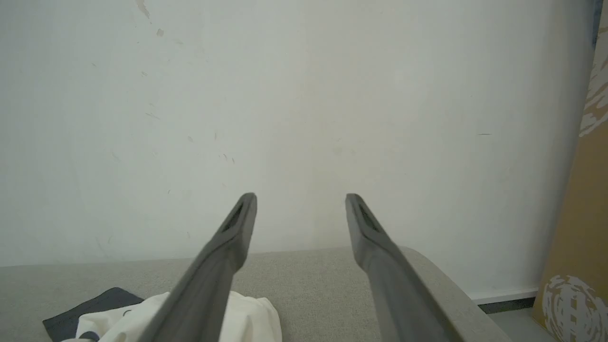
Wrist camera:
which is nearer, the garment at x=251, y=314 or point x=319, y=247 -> The garment at x=251, y=314
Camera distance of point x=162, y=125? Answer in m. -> 0.565 m
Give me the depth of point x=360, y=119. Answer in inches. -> 22.2 in
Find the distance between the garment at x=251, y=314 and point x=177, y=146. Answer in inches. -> 18.1 in
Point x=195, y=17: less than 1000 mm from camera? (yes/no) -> Yes
